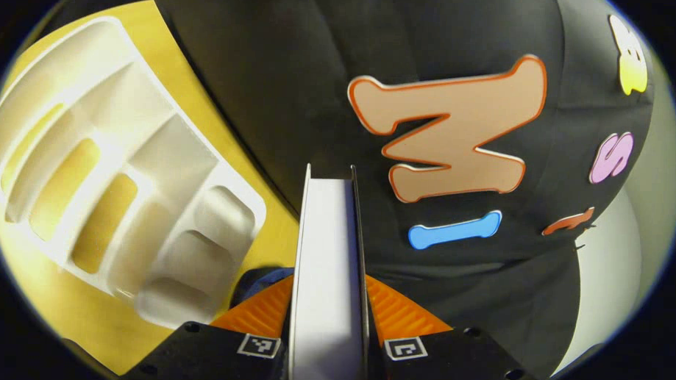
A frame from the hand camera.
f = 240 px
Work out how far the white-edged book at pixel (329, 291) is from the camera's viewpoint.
110 mm
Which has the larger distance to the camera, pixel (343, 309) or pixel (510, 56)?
pixel (510, 56)
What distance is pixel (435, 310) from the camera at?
762 mm
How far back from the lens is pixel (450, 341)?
64 mm
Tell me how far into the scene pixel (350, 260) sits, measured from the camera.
125 mm
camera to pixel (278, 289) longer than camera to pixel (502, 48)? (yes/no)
no
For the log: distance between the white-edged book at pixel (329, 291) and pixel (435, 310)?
903 mm
